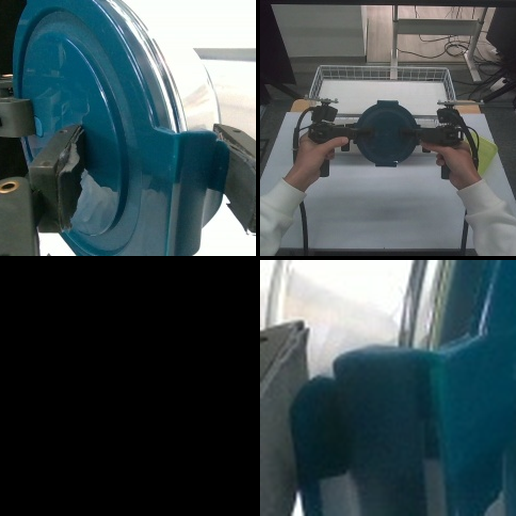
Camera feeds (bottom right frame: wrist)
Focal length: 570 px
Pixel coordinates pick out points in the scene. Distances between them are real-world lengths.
(1) What distance separates the spot at pixel (287, 441) from the spot at pixel (344, 368)? Tell me briefly.
Solution: They're about 1.7 centimetres apart.
(2) What distance separates the spot at pixel (342, 459) from the spot at pixel (438, 295)? Tell me briefly.
Solution: They're about 3.4 centimetres apart.
(3) What distance separates the spot at pixel (300, 462) from the spot at pixel (428, 444)? Tell me briefly.
Solution: They're about 2.7 centimetres apart.
